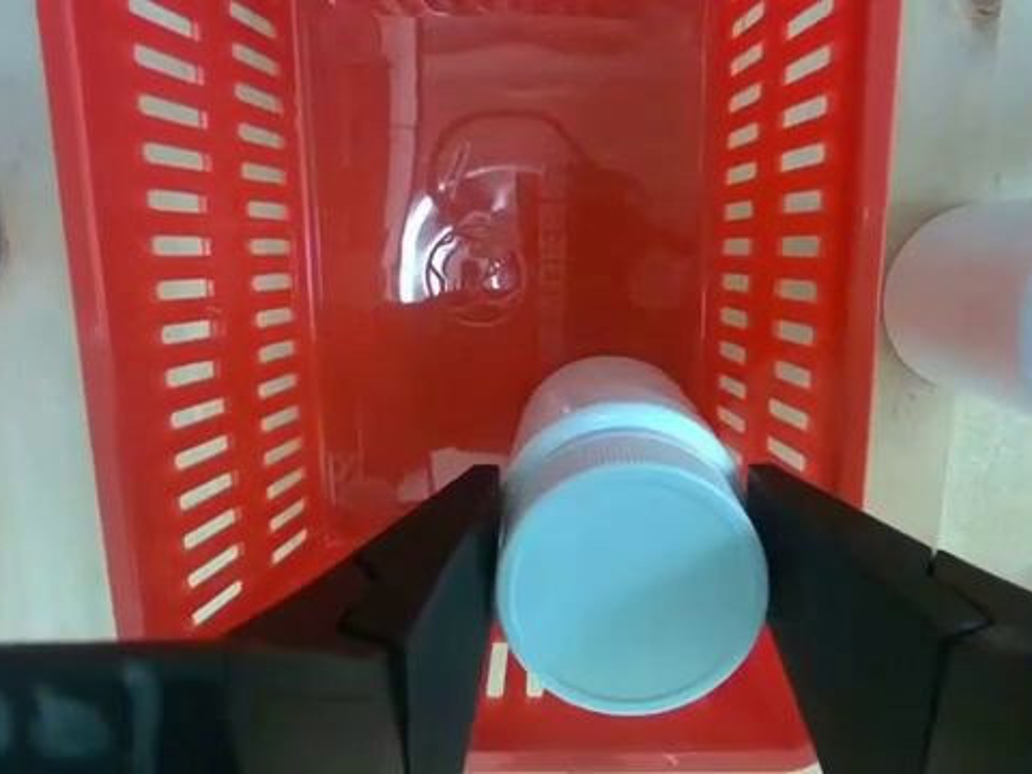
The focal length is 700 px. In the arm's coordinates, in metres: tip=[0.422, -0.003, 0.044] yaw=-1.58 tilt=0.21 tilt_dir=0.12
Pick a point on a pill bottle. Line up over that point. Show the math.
Pill bottle: at (626, 536)
Spot straight below the gripper: (639, 500)
Offset right in the picture ≈ -0.003 m
Offset up in the picture ≈ 0.003 m
Picture right, in the arm's axes = (cos(yaw), sin(yaw)) = (cos(-1.58), sin(-1.58)) = (-0.009, -1.000)
Picture up, in the arm's axes = (-sin(yaw), cos(yaw)) = (1.000, -0.009)
Move = offset right × picture right + offset up × picture up = -0.003 × (-0.009, -1.000) + 0.003 × (1.000, -0.009) = (0.003, 0.003) m
New position = tip + move = (0.422, -0.003) + (0.003, 0.003) = (0.425, 0.000) m
Length of the move = √(0.003² + 0.003²) = 0.004 m
Lined up to begin with (within 0.02 m)? 0.004 < 0.02, so yes
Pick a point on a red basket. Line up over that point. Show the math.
Red basket: at (211, 323)
Spot straight below the gripper: (639, 500)
Offset right in the picture ≈ -0.075 m
Offset up in the picture ≈ 0.026 m
Picture right, in the arm's axes = (cos(yaw), sin(yaw)) = (cos(-1.58), sin(-1.58)) = (-0.009, -1.000)
Picture up, in the arm's axes = (-sin(yaw), cos(yaw)) = (1.000, -0.009)
Move = offset right × picture right + offset up × picture up = -0.075 × (-0.009, -1.000) + 0.026 × (1.000, -0.009) = (0.027, 0.075) m
New position = tip + move = (0.422, -0.003) + (0.027, 0.075) = (0.449, 0.072) m
Length of the move = √(0.027² + 0.075²) = 0.080 m
Lined up to begin with (within 0.02 m)? 0.080 ≥ 0.02, so no
